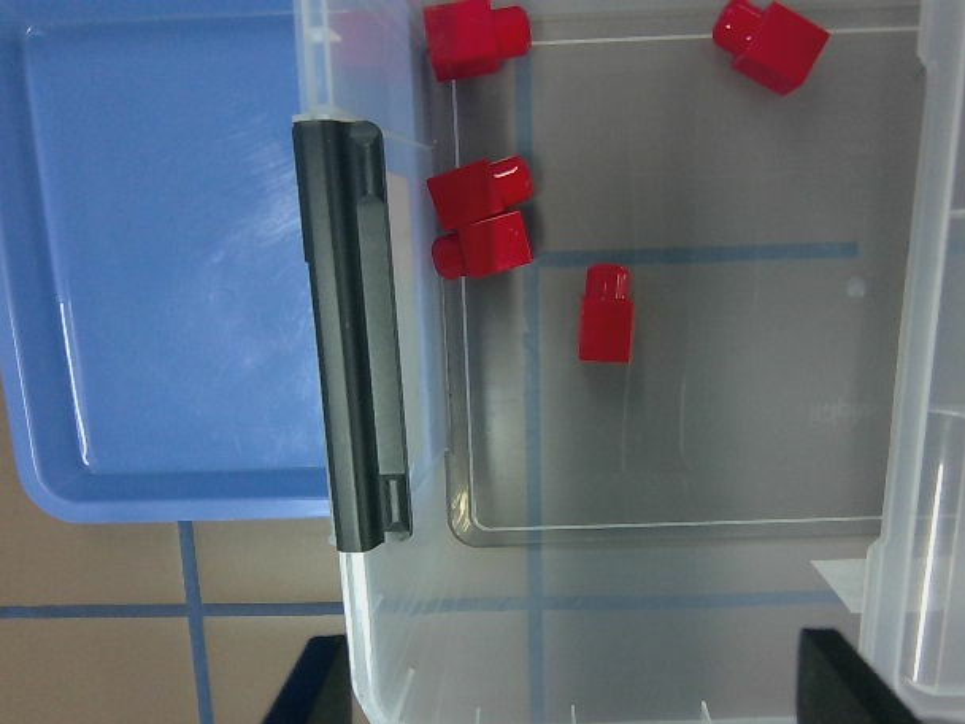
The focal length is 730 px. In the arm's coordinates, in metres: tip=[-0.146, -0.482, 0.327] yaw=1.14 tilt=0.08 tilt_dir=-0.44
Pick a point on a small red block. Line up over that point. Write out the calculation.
Small red block: at (608, 308)
Spot straight below the gripper: (531, 377)
Offset right in the picture ≈ 0.044 m
Offset up in the picture ≈ 0.047 m
Picture right, in the arm's axes = (cos(yaw), sin(yaw)) = (cos(1.14), sin(1.14)) = (0.418, 0.909)
Picture up, in the arm's axes = (-sin(yaw), cos(yaw)) = (-0.909, 0.418)
Move = offset right × picture right + offset up × picture up = 0.044 × (0.418, 0.909) + 0.047 × (-0.909, 0.418) = (-0.024, 0.060) m
Goal = tip + move = (-0.146, -0.482) + (-0.024, 0.060) = (-0.170, -0.422) m
Distance to move = √((-0.024)² + 0.060²) = 0.065 m
Lined up to begin with (within 0.02 m)? 0.065 ≥ 0.02, so no
